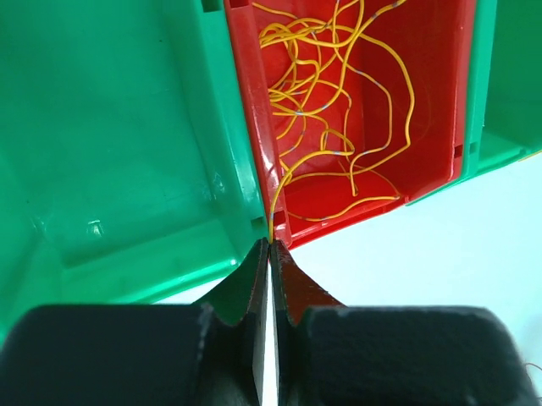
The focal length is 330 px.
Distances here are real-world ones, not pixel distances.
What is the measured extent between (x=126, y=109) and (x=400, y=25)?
15.9 centimetres

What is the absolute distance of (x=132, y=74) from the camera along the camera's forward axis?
176 mm

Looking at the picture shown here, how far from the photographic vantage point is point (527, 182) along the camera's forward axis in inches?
14.00

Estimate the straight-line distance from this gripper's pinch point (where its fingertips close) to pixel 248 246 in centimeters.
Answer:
2.7

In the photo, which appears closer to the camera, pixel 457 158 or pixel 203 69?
pixel 203 69

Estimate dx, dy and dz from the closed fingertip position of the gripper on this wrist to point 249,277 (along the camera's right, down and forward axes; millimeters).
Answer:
(-5, 3, -52)

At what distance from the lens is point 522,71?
24.3cm

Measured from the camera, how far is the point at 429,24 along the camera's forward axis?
168 millimetres

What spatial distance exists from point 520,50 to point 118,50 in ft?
0.895

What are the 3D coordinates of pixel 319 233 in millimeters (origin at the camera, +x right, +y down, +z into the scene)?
(29, 16, 210)

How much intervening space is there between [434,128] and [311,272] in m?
0.150

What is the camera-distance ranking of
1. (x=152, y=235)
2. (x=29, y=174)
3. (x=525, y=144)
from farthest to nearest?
(x=525, y=144) → (x=152, y=235) → (x=29, y=174)

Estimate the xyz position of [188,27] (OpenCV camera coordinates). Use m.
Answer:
(-0.034, -0.073, 0.133)

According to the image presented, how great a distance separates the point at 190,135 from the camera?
19.9 cm

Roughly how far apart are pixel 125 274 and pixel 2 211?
6.8 cm

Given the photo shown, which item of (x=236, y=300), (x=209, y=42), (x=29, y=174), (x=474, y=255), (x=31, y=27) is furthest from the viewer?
(x=474, y=255)

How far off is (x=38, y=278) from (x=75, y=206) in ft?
0.140

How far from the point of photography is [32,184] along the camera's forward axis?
17.6cm

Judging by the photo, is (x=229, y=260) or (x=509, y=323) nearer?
(x=229, y=260)

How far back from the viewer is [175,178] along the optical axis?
0.672 feet

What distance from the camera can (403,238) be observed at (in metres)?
0.311

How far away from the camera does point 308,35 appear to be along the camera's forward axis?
19.9 cm

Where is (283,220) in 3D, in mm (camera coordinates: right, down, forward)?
(5, 6, 168)

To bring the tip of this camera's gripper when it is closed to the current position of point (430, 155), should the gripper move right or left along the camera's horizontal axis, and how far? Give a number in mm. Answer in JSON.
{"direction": "right", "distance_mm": 95}

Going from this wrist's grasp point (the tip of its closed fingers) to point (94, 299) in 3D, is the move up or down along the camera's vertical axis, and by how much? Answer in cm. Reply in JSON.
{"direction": "down", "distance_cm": 3.3}

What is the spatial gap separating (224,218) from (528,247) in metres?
0.404

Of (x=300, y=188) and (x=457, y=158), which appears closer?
(x=457, y=158)
